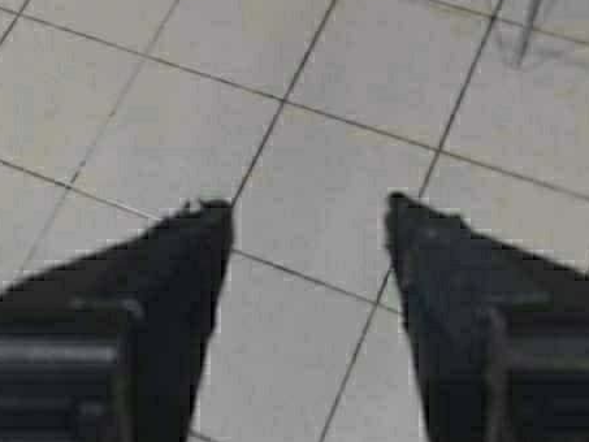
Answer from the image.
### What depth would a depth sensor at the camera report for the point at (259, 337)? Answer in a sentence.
The image puts the point at (259, 337) at a depth of 1.36 m.

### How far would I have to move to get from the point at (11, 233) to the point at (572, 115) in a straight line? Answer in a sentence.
The point at (572, 115) lies at a distance from the point at (11, 233) of about 0.98 m.

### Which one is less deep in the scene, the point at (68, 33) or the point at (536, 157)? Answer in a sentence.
Of the point at (536, 157) and the point at (68, 33), the one nearer the lens is the point at (536, 157).

